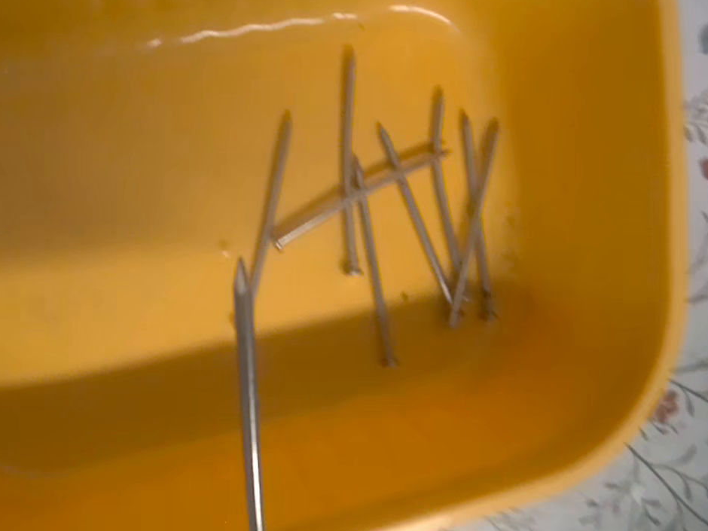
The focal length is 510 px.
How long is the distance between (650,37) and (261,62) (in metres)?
0.111

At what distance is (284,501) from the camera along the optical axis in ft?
0.479

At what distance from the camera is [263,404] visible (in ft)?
0.599

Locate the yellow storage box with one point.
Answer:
[665, 147]

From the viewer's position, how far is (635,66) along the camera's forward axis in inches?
6.46

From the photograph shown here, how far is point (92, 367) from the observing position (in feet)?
0.532

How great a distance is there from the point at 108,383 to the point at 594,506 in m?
0.215

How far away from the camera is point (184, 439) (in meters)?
0.172

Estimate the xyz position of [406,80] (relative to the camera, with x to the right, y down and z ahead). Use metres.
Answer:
(0.016, -0.061, 0.199)

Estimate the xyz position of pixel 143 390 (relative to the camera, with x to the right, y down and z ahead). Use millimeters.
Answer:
(-76, 42, 168)

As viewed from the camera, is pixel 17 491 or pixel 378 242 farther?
pixel 378 242

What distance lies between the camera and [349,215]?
18.9 centimetres

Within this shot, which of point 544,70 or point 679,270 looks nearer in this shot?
point 679,270

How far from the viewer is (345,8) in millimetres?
190

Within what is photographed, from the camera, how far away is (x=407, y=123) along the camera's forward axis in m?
0.200

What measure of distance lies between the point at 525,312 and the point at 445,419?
0.051 meters

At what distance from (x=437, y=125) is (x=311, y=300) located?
0.249 feet

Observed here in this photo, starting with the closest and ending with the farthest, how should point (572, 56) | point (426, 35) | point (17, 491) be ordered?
1. point (17, 491)
2. point (572, 56)
3. point (426, 35)
